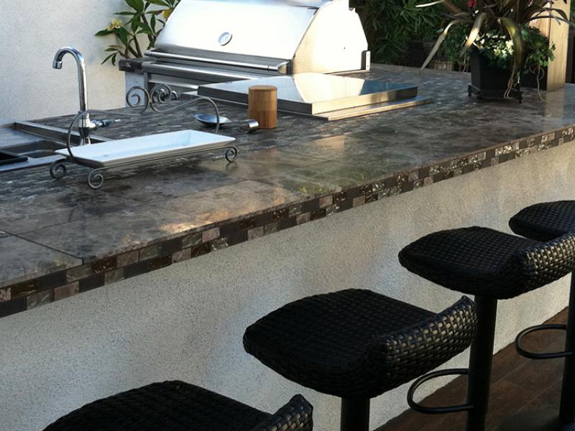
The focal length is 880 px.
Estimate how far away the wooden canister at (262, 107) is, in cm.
268.9
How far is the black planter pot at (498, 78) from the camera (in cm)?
341.8
